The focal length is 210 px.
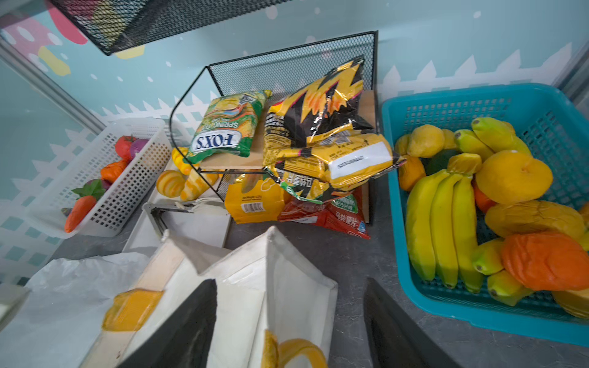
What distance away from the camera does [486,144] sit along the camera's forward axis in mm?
310

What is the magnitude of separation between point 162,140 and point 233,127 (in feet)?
1.296

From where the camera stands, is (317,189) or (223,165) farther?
(223,165)

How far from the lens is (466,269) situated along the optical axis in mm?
289

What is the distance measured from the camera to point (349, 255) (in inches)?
14.65

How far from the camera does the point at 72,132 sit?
2.201 ft

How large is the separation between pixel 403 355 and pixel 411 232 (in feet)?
1.038

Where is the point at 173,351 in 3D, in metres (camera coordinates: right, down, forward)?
(-0.035, 0.050, 0.062)

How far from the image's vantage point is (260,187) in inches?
16.08

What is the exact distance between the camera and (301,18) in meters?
0.364

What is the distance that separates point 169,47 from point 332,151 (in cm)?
46.9

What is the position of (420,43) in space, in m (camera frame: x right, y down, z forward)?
(0.226, -0.214, 0.354)

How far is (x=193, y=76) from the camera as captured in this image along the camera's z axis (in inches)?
19.92

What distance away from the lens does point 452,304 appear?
0.221 meters

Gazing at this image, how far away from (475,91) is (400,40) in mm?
167

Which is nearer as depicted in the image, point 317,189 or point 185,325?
point 185,325

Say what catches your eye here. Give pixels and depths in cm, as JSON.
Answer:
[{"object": "yellow packet", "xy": [252, 201], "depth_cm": 39.6}, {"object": "red packet", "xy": [325, 216], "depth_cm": 38.0}]

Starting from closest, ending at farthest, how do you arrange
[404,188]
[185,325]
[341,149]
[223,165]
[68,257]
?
[185,325] < [341,149] < [223,165] < [404,188] < [68,257]
